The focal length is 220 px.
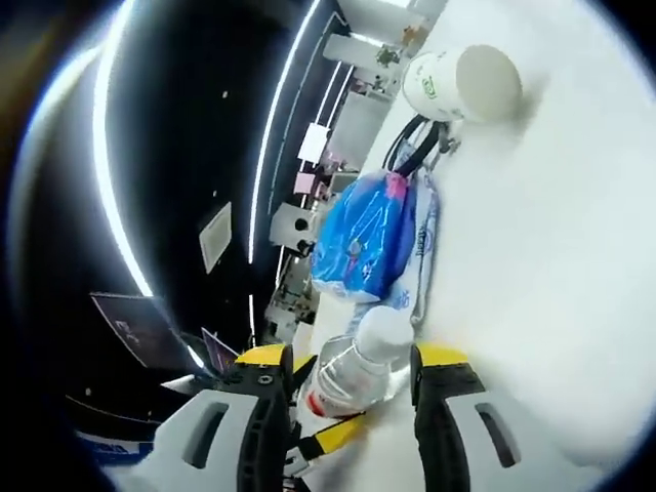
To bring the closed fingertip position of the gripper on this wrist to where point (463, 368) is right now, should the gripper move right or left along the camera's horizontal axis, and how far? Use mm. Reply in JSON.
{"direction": "right", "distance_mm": 37}

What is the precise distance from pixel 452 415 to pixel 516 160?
0.184 m

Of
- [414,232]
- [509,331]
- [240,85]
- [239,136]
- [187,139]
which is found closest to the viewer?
[509,331]

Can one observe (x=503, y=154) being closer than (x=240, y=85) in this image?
Yes

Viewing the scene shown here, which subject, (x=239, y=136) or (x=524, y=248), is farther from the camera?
(x=239, y=136)

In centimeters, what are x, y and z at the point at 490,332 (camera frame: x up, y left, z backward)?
(-4.8, -8.0, -9.8)

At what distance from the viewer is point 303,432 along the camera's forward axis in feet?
1.075

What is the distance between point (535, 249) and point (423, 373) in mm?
91

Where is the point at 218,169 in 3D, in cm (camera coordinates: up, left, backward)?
(106.0, 174.5, -236.2)

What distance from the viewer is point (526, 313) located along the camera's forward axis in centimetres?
7.9

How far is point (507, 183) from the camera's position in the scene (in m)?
0.135

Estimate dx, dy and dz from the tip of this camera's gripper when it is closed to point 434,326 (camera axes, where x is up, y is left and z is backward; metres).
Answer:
(-0.007, -0.057, -0.031)

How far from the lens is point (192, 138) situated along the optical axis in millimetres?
1664

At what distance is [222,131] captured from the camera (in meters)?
2.053

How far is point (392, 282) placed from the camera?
21.5cm

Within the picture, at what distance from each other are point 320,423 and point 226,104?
9.474 ft

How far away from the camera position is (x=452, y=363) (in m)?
0.079

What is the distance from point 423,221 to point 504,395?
6.86 inches

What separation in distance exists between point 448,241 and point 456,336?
10.5 cm

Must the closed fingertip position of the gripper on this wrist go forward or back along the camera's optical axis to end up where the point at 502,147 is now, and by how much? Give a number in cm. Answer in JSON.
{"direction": "forward", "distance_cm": 2.5}

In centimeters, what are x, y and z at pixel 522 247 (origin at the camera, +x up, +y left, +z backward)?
(0.1, -10.4, -10.1)

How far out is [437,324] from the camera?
15.5 centimetres

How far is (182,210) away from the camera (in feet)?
6.734

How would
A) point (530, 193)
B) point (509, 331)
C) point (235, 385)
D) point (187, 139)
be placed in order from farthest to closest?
point (187, 139)
point (530, 193)
point (509, 331)
point (235, 385)

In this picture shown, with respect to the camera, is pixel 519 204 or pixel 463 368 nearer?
pixel 463 368

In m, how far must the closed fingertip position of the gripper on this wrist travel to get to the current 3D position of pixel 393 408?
0.081

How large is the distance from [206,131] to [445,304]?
2.752 metres
